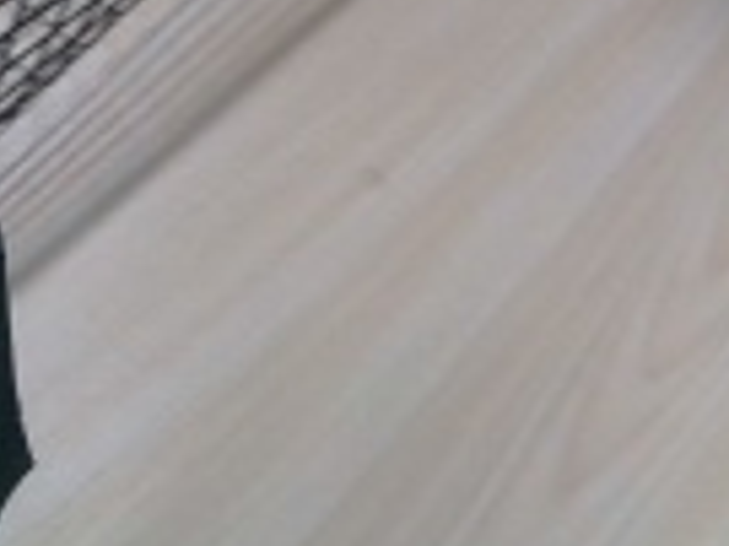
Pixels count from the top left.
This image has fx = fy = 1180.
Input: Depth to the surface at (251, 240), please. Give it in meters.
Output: 0.253
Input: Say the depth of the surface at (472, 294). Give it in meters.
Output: 0.274
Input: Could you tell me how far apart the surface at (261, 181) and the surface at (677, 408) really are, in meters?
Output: 0.115
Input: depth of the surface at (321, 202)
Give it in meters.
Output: 0.265
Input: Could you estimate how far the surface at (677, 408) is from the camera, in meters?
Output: 0.287
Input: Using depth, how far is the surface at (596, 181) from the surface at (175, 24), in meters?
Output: 0.115
